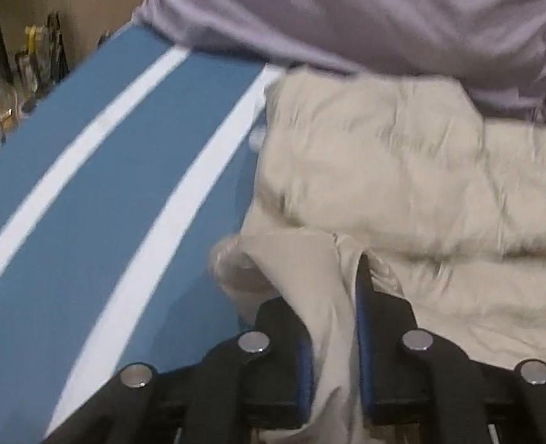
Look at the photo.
How much more remote from the camera is pixel (469, 69) than pixel (208, 214)?
9.7 centimetres
Estimate the distance that separates pixel (469, 69) and pixel (208, 214).
37.6 centimetres
Which is the more distant of pixel (284, 138) and pixel (447, 3)?
pixel (447, 3)
